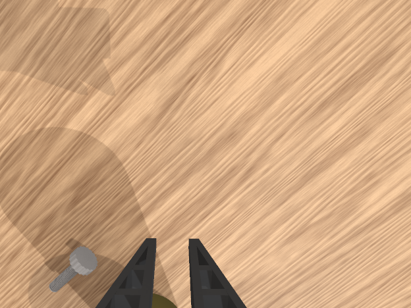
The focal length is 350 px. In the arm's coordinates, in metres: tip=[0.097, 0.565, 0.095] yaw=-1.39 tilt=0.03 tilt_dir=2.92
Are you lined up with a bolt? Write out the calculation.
Bolt: pixel (78, 264)
Spot straight below the gripper: (175, 144)
Gap right in the picture ≈ -0.063 m
Gap up in the picture ≈ -0.080 m
Picture right, in the arm's axes = (cos(yaw), sin(yaw)) = (cos(-1.39), sin(-1.39)) = (0.180, -0.984)
Picture up, in the arm's axes = (-sin(yaw), cos(yaw)) = (0.984, 0.180)
Move = gap right · picture right + gap up · picture up = -0.063 · (0.180, -0.984) + (-0.080) · (0.984, 0.180) = (-0.090, 0.048) m
Target = tip + move = (0.097, 0.565) + (-0.090, 0.048) = (0.007, 0.613) m
Distance to move = √((-0.090)² + 0.048²) = 0.102 m
Lined up (within 0.02 m)? 0.102 ≥ 0.02, so no
